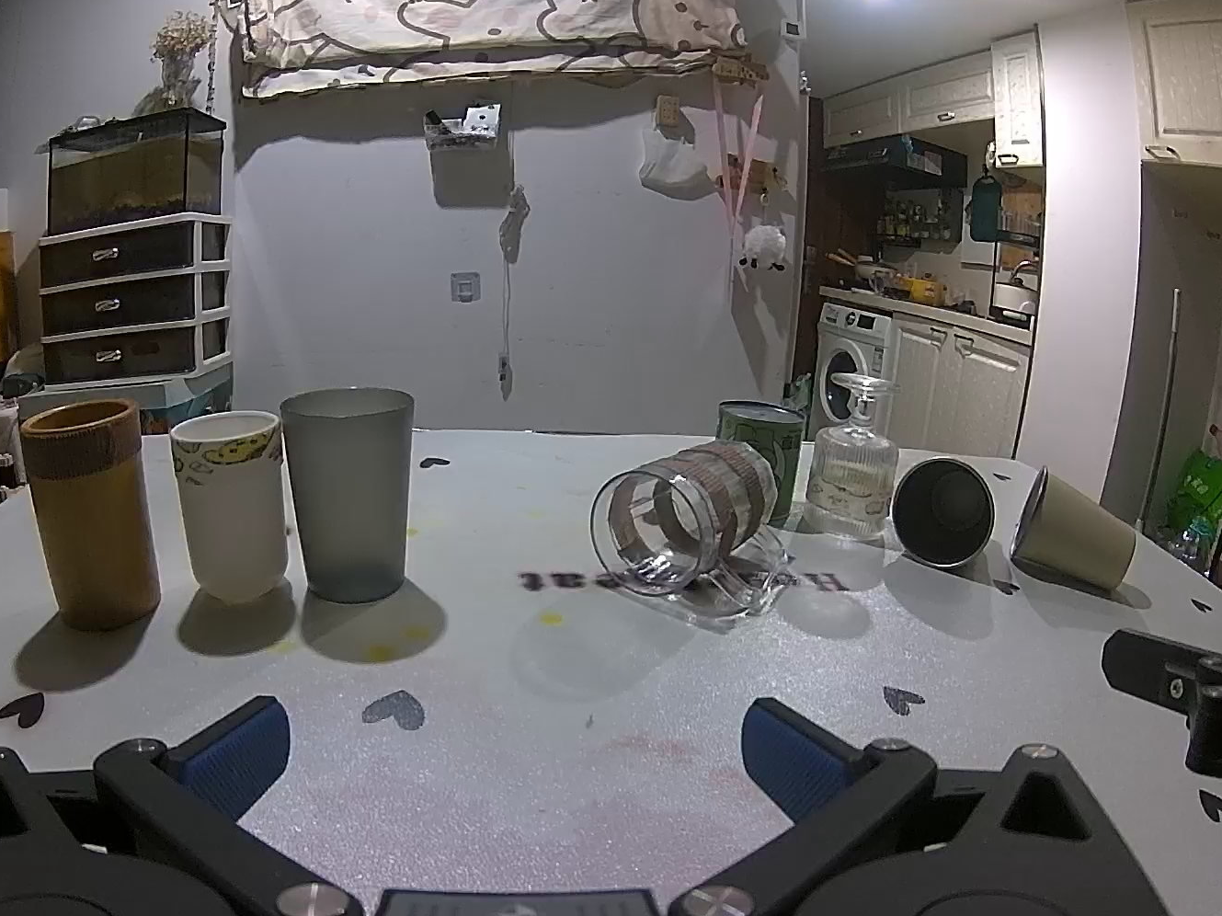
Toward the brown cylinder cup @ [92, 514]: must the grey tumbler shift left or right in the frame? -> left
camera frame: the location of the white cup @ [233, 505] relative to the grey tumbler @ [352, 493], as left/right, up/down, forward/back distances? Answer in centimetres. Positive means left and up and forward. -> [+6.3, -0.6, -1.2]
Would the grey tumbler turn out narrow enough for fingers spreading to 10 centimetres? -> yes
